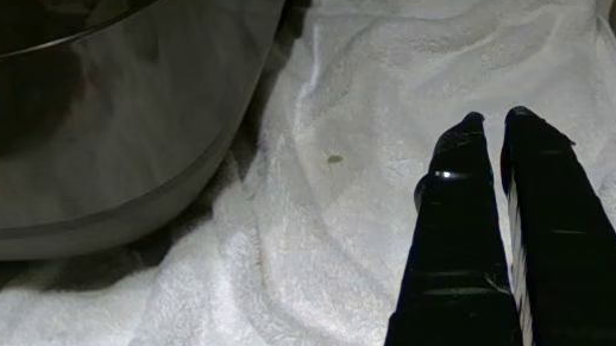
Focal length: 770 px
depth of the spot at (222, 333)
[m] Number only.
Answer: 0.37
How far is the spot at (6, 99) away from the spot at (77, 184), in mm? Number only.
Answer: 49
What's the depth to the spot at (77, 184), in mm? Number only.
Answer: 342
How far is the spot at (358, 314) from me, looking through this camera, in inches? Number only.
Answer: 14
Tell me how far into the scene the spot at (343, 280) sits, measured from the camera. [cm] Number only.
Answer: 38
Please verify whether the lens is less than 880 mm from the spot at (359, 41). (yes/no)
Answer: Yes
